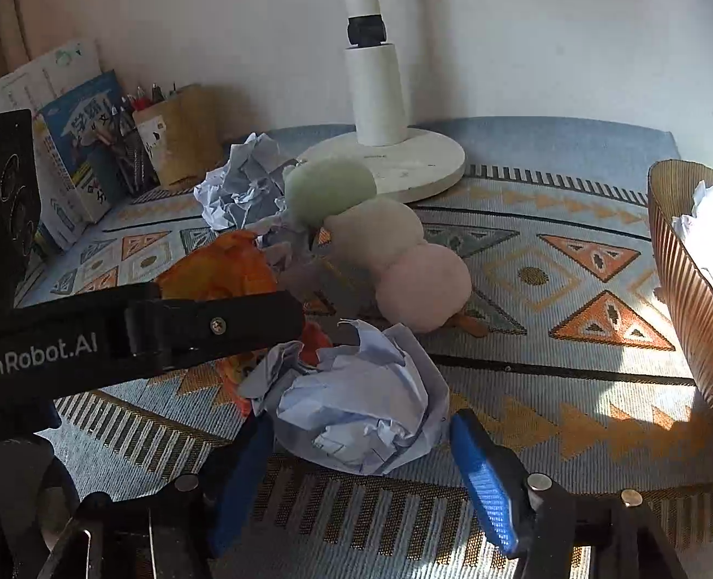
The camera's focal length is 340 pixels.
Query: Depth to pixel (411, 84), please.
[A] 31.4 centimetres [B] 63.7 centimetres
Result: [A]
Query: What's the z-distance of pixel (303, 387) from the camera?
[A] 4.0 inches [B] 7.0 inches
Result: [A]
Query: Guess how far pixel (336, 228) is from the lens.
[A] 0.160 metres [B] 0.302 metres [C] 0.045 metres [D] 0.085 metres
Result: [A]
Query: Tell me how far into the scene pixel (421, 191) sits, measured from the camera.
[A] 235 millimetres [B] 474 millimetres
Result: [A]
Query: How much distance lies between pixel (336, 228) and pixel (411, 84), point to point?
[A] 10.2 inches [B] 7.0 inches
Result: [A]
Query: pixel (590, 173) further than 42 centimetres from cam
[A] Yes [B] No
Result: [B]
